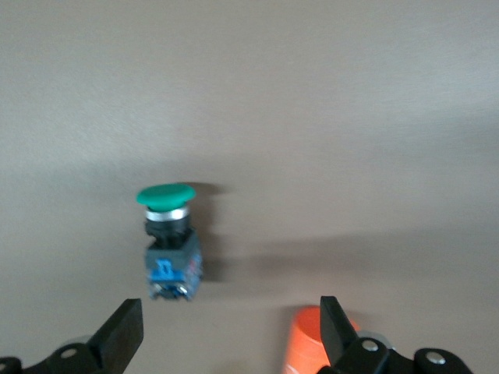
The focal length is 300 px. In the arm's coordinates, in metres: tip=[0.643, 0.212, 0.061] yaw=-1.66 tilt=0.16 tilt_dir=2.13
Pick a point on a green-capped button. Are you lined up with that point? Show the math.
Green-capped button: at (168, 238)
Spot straight below the gripper: (249, 255)
Error right in the image ≈ -0.050 m
Error up in the image ≈ 0.024 m
Image right, in the arm's axes = (cos(yaw), sin(yaw)) = (cos(-1.66), sin(-1.66)) = (-0.089, -0.996)
Image up, in the arm's axes = (-sin(yaw), cos(yaw)) = (0.996, -0.089)
Move = error right × image right + error up × image up = -0.050 × (-0.089, -0.996) + 0.024 × (0.996, -0.089) = (0.028, 0.048) m
New position = tip + move = (0.643, 0.212) + (0.028, 0.048) = (0.671, 0.260) m
Distance to move = √(0.028² + 0.048²) = 0.056 m
Lined up (within 0.02 m)? 0.056 ≥ 0.02, so no
